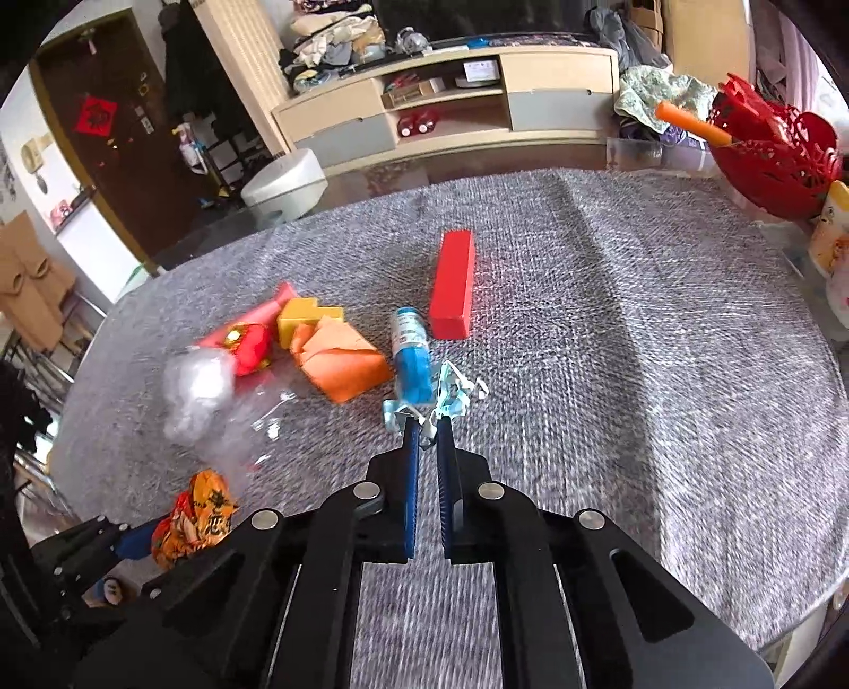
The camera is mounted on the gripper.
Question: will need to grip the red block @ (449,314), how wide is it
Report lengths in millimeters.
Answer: 22mm

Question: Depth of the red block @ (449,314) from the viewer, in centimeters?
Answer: 17.1cm

